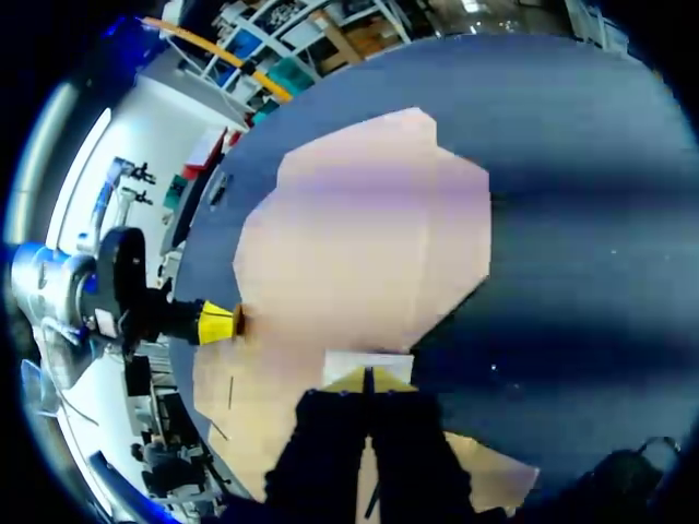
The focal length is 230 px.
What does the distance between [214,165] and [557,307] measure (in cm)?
146.8

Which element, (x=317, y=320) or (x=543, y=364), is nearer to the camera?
(x=543, y=364)

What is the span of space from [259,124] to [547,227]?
2.033 feet

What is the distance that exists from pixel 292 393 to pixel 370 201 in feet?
0.514

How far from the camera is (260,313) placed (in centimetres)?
20.0

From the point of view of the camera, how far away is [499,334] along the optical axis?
95 mm

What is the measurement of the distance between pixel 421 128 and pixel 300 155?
152mm

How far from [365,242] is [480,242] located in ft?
0.242

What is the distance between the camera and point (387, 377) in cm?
10.0

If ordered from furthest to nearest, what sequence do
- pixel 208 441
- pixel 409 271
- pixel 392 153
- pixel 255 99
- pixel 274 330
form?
pixel 255 99, pixel 208 441, pixel 274 330, pixel 392 153, pixel 409 271

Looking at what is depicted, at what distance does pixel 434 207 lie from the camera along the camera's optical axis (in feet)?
0.423

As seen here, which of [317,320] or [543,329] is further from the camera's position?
[317,320]

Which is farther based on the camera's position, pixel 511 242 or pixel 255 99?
pixel 255 99

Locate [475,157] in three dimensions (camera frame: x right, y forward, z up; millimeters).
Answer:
(72, 121, 80)

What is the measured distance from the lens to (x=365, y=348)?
0.132 metres

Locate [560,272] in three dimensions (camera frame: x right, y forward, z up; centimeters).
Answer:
(9.7, 8.3, 0.4)

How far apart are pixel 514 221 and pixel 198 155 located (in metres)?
1.393

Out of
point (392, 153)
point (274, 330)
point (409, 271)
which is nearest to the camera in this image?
point (409, 271)

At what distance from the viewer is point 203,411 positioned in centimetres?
25.2

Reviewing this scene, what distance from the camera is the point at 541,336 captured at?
0.083 metres

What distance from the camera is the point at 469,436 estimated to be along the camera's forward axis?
88 mm

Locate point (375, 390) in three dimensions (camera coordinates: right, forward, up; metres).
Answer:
(0.004, 0.089, -0.047)

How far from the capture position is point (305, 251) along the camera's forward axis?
0.183 metres
